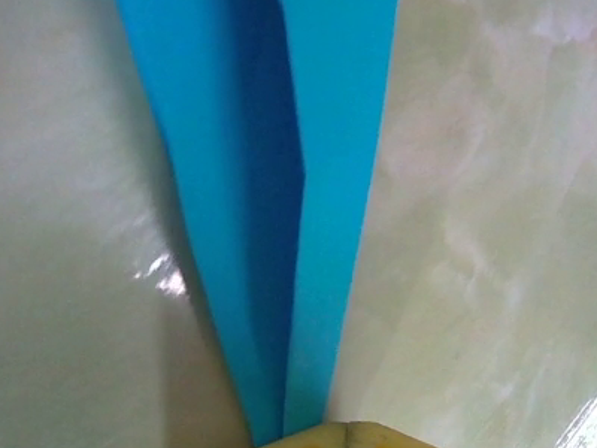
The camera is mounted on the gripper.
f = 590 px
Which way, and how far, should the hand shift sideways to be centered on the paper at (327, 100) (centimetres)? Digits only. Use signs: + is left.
+0.3

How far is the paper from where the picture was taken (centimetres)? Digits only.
7.3

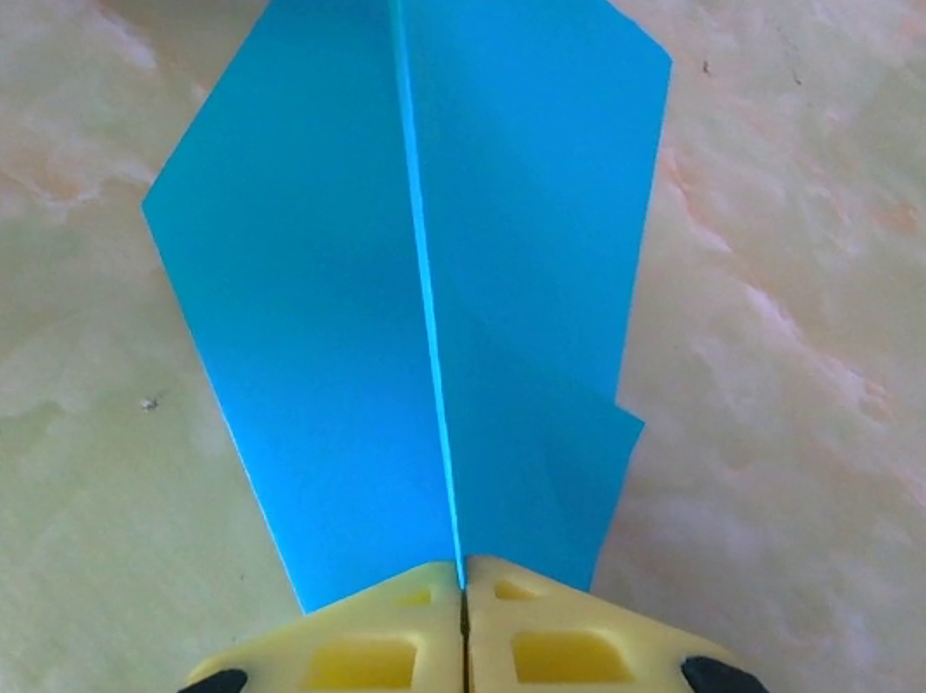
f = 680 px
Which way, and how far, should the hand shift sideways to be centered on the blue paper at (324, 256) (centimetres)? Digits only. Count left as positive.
+2.6

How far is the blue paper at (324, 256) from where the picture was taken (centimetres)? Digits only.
13.1

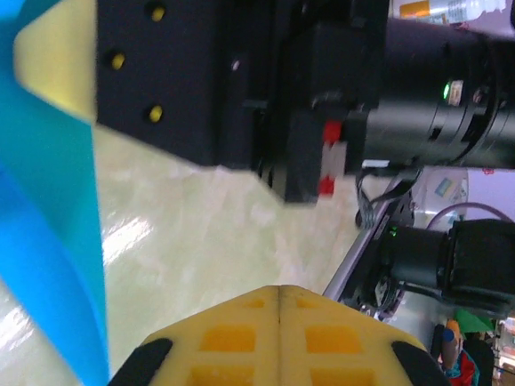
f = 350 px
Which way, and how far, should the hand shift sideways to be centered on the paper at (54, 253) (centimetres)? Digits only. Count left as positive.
+8.2

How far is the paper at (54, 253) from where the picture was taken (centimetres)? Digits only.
12.6

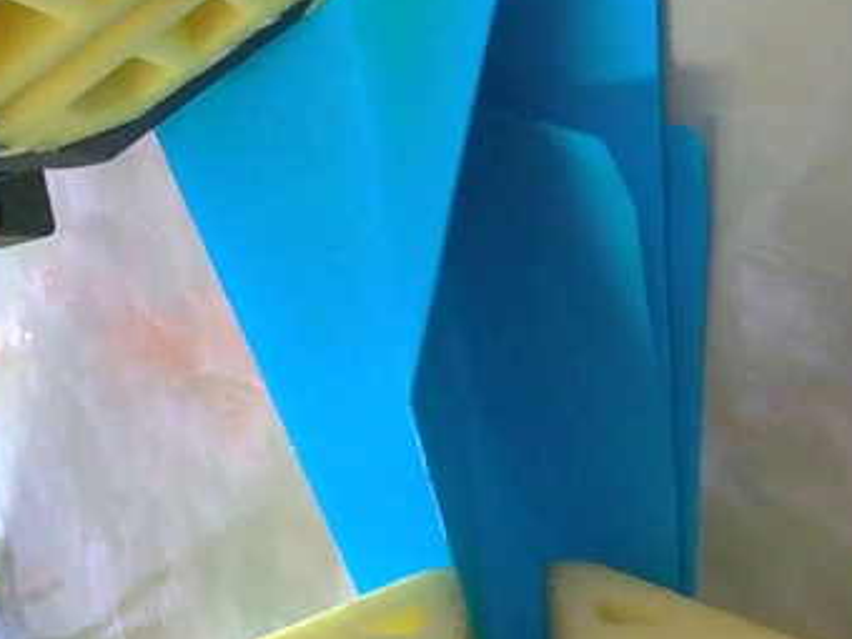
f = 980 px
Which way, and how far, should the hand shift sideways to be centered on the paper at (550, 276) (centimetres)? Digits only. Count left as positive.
-0.4

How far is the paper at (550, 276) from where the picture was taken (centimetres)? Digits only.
9.2

